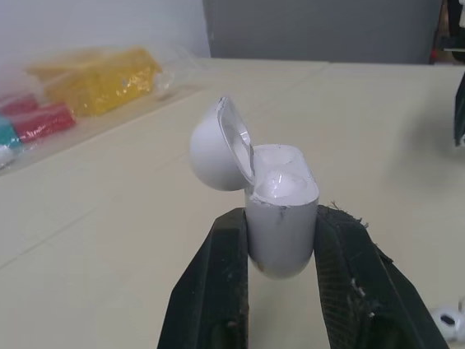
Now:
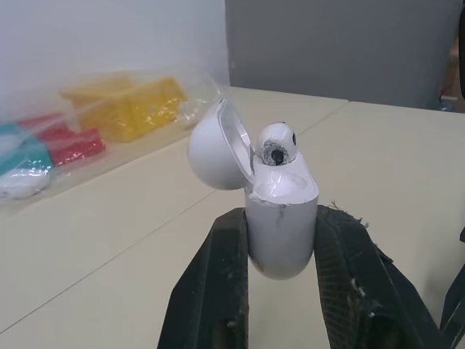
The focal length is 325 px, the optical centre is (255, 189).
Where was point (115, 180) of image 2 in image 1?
[83, 152]
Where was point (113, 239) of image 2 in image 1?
[74, 205]
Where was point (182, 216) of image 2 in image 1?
[147, 179]
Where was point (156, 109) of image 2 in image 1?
[127, 81]
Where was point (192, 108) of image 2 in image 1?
[166, 79]
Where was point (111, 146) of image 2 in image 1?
[80, 118]
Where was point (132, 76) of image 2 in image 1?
[102, 50]
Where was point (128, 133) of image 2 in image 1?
[99, 106]
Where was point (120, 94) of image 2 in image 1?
[86, 65]
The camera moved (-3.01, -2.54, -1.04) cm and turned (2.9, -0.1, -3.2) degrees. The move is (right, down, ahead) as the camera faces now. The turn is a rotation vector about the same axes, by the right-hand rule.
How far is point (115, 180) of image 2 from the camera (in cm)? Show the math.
In image 1: (83, 152)
Lens distortion: small
With the camera's turn undone = (83, 152) rotated by (-2.9, 0.1, 3.2) degrees = (86, 159)
Shift in x = 86 - 115 = -29 px
Pixels from centre = 86 - 255 = -169 px
Depth = (focal length * move right - pixels from centre * move ahead) / shift = (325 * (-3.01) - (-169) * (-1.04)) / (-29) = (-978.25 - 175.76) / (-29) = -1154.01 / (-29) = 39.8 cm
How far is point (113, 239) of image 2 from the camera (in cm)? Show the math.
In image 1: (74, 205)
Lens distortion: small
With the camera's turn undone = (74, 205) rotated by (-2.9, 0.1, 3.2) degrees = (73, 211)
Shift in x = 73 - 113 = -40 px
Pixels from centre = 73 - 255 = -182 px
Depth = (focal length * move right - pixels from centre * move ahead) / shift = (325 * (-3.01) - (-182) * (-1.04)) / (-40) = (-978.25 - 189.28) / (-40) = -1167.53 / (-40) = 29.2 cm
